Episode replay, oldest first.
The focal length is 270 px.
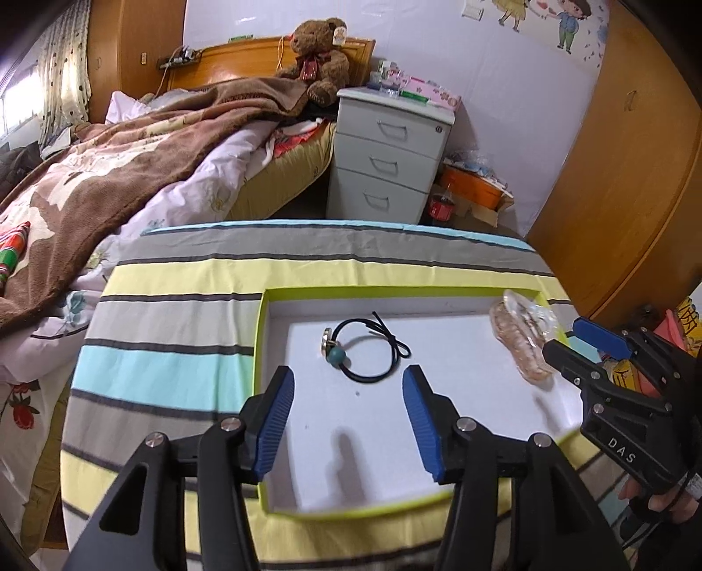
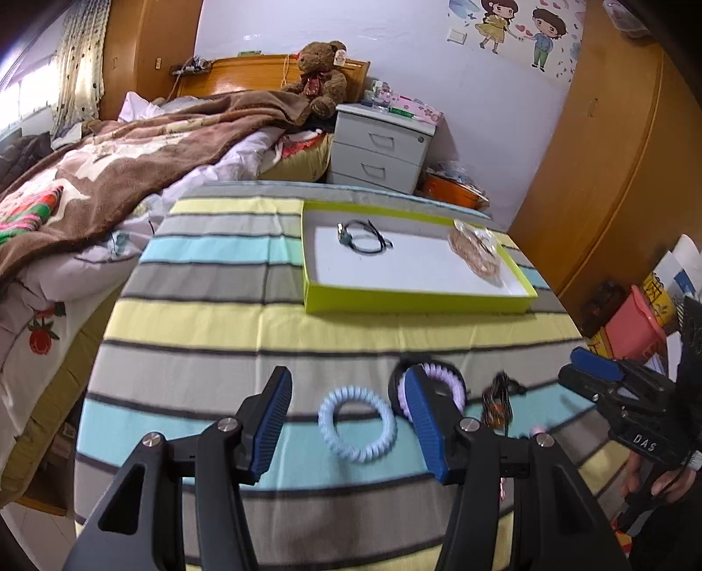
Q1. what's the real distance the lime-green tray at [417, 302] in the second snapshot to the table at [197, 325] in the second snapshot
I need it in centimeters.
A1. roughly 19.1 centimetres

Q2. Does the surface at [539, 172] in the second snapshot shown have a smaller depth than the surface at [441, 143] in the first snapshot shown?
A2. no

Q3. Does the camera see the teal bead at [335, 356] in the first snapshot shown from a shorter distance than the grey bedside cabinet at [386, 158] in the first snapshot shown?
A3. yes

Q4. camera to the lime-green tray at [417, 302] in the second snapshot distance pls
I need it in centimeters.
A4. roughly 23.8 centimetres

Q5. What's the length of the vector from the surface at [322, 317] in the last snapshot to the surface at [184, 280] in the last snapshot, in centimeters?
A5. roughly 14.1 centimetres

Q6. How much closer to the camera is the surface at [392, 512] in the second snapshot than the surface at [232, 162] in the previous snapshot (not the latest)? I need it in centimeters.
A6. 36.7 centimetres

